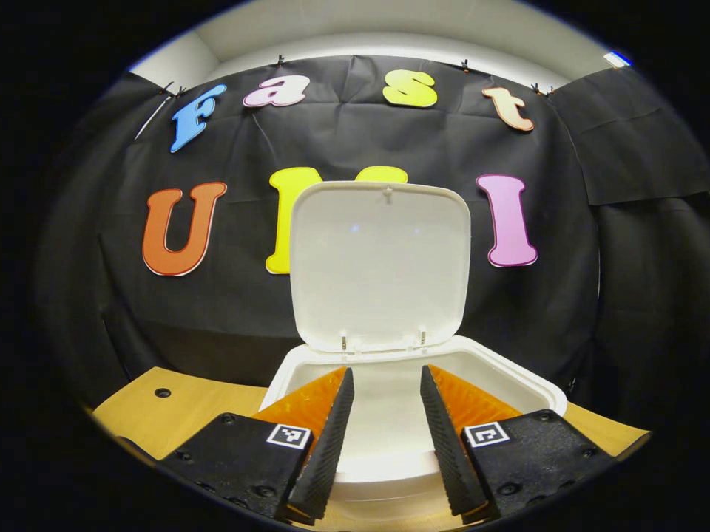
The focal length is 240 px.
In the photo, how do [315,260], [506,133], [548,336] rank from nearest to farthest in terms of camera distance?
[315,260] → [548,336] → [506,133]

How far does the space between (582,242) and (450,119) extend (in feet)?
2.080

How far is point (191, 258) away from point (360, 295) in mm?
507

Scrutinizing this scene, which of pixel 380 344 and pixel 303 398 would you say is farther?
pixel 380 344

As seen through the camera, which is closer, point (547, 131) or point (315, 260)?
point (315, 260)

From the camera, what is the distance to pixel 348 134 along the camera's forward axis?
57.4cm

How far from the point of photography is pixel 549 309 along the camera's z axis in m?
0.497

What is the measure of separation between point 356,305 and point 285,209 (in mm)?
410

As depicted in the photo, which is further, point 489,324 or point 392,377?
point 489,324

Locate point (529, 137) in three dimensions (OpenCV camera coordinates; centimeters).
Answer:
(60.2, -54.4, 55.6)

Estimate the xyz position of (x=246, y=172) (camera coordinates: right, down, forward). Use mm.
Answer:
(-298, -280, 542)

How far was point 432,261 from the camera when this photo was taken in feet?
0.734

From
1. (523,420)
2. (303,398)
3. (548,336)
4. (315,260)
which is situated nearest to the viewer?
(523,420)

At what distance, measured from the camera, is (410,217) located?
215 millimetres

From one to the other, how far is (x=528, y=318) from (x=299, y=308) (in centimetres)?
62.3

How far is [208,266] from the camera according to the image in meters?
0.504

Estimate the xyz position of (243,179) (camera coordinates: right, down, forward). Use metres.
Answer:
(-0.302, -0.255, 0.539)

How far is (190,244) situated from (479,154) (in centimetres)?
87.4

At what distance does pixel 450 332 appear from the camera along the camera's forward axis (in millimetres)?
236

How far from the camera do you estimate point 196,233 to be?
19.92 inches

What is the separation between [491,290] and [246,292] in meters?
0.620

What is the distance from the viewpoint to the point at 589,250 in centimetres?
45.9

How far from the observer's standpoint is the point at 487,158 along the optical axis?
584mm
